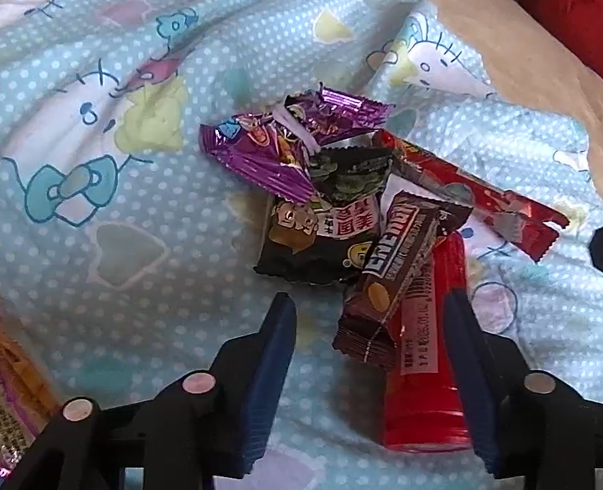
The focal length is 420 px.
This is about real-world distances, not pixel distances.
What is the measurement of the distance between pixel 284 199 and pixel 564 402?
12.4 cm

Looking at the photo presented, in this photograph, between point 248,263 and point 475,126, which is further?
point 475,126

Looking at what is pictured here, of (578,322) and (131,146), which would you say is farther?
(578,322)

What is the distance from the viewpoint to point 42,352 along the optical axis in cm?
11.0

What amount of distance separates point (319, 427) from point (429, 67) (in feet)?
0.831

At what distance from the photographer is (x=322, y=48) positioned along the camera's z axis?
241mm

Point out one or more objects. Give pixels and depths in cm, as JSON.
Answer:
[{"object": "purple wrapper", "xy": [262, 154], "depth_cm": 16.6}, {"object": "brown wrapper", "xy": [389, 278], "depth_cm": 13.1}, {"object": "long red wrapper", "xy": [486, 198], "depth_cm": 18.6}, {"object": "black packet", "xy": [319, 235], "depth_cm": 15.5}, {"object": "red tube", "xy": [426, 358], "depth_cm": 12.9}]

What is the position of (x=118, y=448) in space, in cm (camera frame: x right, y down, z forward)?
(-3.8, 4.1, 7.1)

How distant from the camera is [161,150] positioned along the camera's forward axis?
168 mm

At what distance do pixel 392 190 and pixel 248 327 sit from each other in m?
0.088

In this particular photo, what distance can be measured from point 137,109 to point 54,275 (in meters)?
0.081

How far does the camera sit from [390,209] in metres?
0.154

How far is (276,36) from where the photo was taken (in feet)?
0.724

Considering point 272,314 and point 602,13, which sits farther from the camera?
point 602,13

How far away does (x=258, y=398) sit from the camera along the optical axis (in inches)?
3.29

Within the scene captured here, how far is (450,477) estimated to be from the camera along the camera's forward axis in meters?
0.126

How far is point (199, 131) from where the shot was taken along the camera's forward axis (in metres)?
0.180

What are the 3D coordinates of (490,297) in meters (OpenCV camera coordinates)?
(0.091, 0.027, 0.187)
